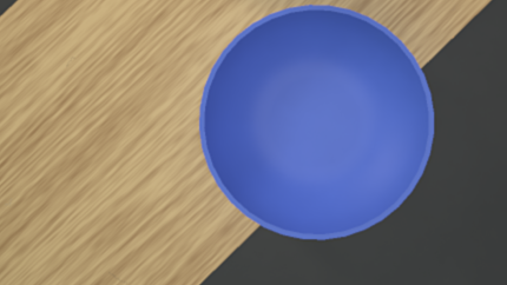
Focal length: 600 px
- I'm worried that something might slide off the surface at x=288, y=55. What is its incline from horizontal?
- Approximately 29 deg
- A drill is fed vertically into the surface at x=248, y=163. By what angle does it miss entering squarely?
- Approximately 35 deg
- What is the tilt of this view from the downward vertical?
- Approximately 4 deg
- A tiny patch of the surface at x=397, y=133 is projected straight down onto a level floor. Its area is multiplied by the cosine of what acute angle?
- Approximately 38 deg
